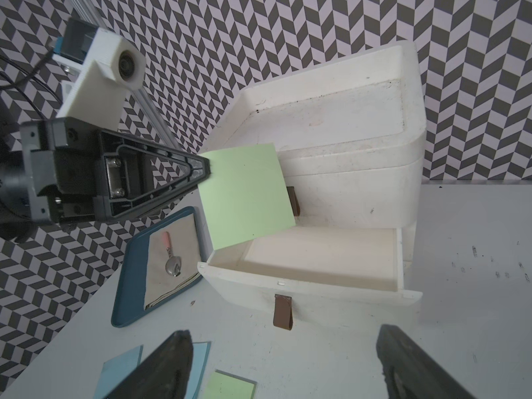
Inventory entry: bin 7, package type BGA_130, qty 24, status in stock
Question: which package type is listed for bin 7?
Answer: BGA_130

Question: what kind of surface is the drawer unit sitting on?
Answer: A plain grey, flat tabletop-like surface

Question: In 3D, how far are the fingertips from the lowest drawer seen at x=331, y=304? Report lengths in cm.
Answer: 14.8 cm

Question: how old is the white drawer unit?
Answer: Can't tell the drawer unit's age from a photo.

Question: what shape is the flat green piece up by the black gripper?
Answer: Roughly square

